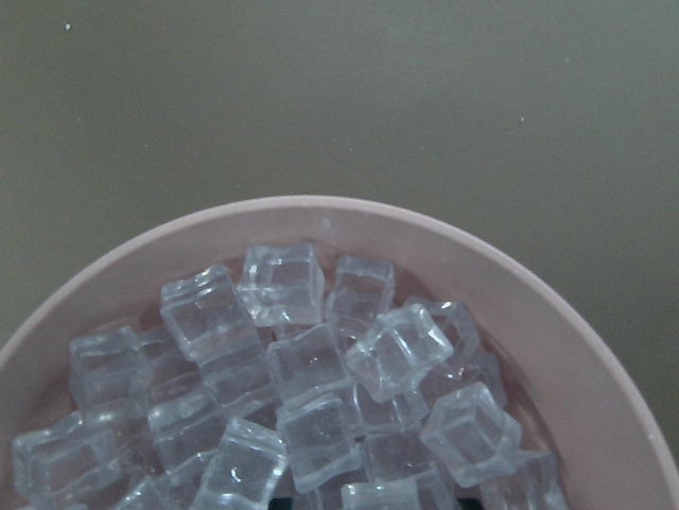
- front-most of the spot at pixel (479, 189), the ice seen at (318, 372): ice seen at (318, 372)
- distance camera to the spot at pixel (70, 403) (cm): 16.0
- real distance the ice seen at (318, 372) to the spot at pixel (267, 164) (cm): 12.8
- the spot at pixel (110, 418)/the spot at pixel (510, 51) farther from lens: spot at pixel (510, 51)
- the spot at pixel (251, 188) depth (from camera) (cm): 25.1
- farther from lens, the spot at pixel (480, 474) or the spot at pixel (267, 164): spot at pixel (267, 164)
